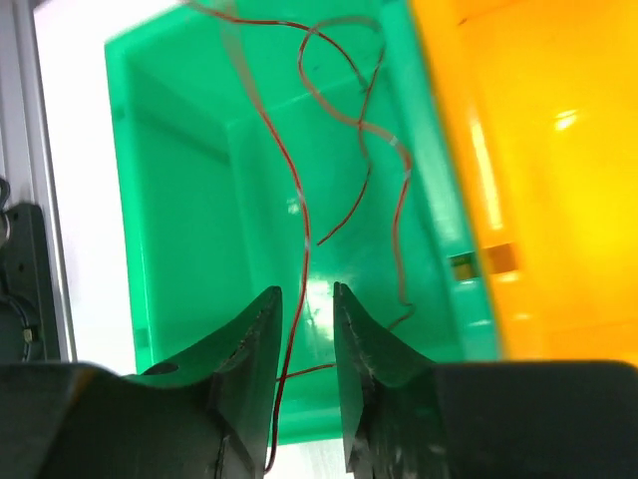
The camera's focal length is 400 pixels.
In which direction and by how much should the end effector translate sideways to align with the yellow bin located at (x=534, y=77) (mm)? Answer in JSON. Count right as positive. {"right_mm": 97}
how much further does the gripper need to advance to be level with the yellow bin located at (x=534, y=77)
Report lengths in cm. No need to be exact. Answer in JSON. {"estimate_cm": 8}
